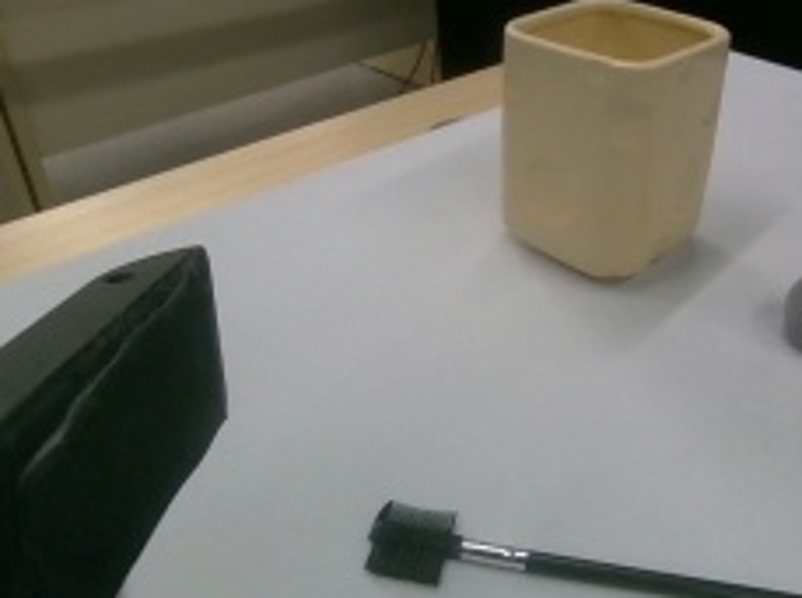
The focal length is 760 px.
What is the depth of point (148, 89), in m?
1.459
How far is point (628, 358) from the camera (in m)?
0.311
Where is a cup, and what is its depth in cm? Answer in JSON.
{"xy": [590, 190], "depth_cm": 32.8}
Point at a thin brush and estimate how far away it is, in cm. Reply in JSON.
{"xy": [415, 540], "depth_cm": 23.5}
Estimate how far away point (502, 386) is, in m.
0.297
